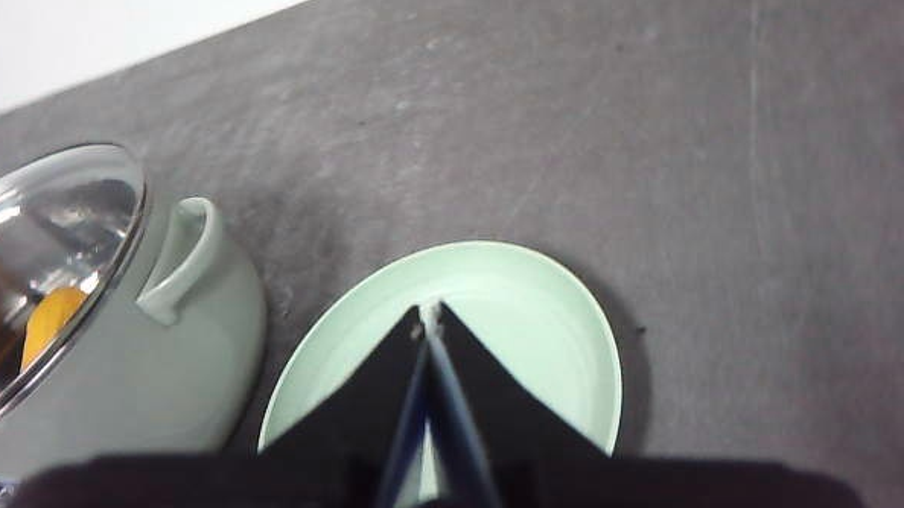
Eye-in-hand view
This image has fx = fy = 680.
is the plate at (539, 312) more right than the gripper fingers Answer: yes
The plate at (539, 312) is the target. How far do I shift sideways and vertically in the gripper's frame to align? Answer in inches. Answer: 2.4 right; 4.9 down
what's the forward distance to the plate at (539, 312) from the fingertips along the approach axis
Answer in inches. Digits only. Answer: 8.2
